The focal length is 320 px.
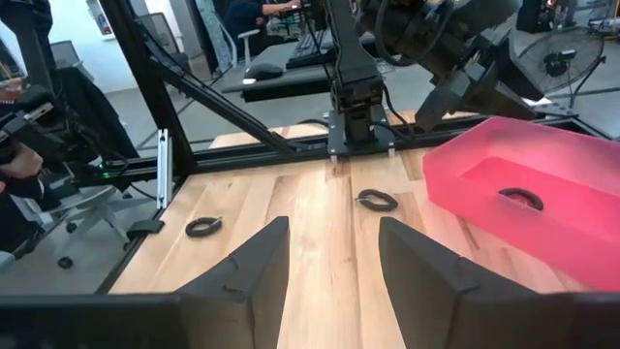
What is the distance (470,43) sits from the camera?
302mm

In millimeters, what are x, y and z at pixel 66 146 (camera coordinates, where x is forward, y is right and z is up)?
(638, -492, 62)

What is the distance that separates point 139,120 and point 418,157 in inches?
155.04

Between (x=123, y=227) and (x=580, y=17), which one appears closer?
(x=123, y=227)

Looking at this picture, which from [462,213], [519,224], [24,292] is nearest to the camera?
[519,224]

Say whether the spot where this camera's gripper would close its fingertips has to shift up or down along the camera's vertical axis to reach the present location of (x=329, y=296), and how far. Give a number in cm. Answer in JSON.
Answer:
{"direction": "down", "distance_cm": 11.6}

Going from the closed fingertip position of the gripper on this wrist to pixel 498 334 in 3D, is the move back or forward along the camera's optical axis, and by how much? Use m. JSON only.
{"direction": "back", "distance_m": 0.059}

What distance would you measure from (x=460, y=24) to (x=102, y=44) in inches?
215.00

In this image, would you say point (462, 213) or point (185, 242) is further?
point (185, 242)

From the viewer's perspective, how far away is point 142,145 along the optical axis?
3097mm

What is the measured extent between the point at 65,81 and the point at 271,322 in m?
1.78

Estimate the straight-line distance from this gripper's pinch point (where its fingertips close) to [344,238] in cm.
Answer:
32.4

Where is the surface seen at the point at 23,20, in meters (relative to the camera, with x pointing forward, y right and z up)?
(0.560, -0.507, 0.280)

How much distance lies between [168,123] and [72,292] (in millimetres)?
1502

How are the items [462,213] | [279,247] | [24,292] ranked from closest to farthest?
[279,247] < [462,213] < [24,292]

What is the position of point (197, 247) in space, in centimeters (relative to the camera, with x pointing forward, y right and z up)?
(46.2, -16.2, -10.4)

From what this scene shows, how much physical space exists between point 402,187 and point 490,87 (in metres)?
0.22

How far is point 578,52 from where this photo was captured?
2.17 meters

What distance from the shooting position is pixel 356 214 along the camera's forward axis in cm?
46.1

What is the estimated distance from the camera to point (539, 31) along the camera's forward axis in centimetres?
389.2

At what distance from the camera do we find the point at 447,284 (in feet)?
0.21

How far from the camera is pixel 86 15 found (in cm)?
426.2

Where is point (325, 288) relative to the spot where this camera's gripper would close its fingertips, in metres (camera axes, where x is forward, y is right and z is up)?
(0.254, 0.012, -0.110)

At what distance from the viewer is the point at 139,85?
21.80 inches

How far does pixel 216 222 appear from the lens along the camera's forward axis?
0.49m

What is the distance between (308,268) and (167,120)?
0.40 meters

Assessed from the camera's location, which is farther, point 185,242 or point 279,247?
point 185,242
